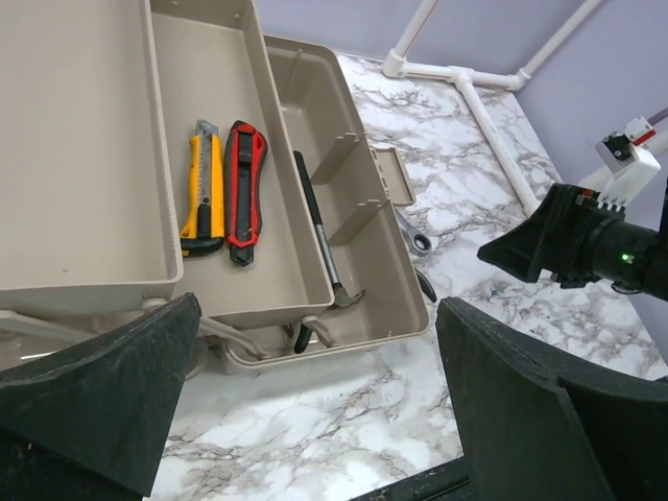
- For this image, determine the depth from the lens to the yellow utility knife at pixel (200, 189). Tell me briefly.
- Maybe 35.4 centimeters.
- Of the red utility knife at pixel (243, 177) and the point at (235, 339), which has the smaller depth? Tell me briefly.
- Closer: the point at (235, 339)
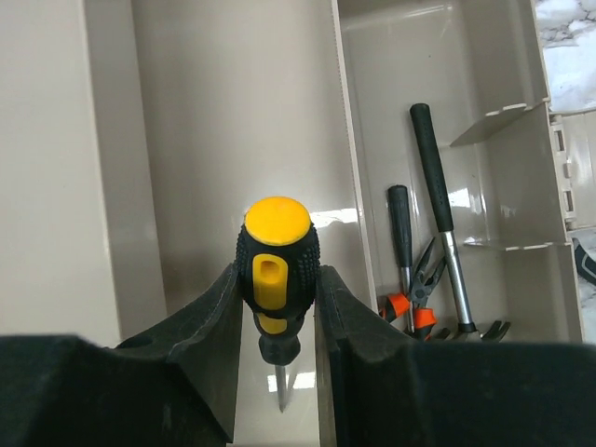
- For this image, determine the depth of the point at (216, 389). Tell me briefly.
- Maybe 8.0 centimeters.
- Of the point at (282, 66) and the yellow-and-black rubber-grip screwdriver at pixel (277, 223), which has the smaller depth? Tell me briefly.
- Closer: the yellow-and-black rubber-grip screwdriver at pixel (277, 223)
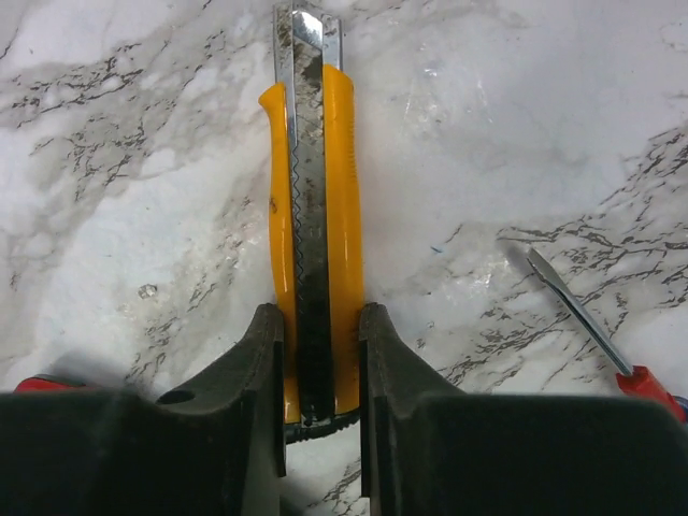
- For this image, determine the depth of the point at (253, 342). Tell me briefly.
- Maybe 10.5 centimeters.
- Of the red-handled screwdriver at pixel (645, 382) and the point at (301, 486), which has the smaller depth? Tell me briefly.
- Closer: the red-handled screwdriver at pixel (645, 382)
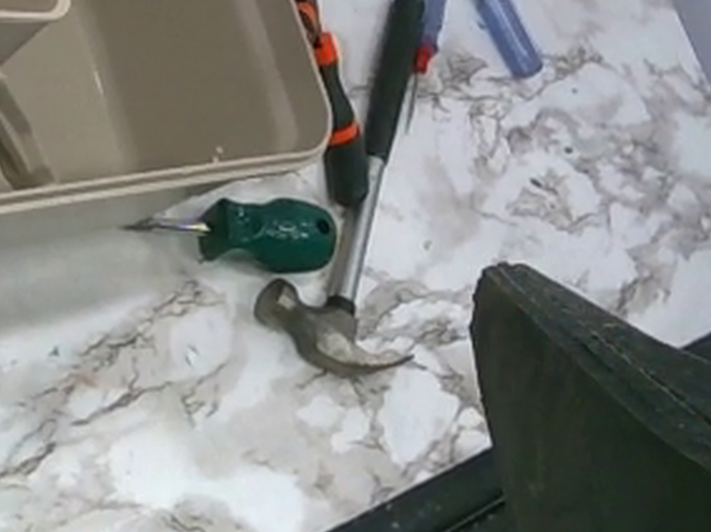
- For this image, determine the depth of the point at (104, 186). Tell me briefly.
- Maybe 27.4 centimeters.
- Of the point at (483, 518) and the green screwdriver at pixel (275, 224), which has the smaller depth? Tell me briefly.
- Closer: the green screwdriver at pixel (275, 224)
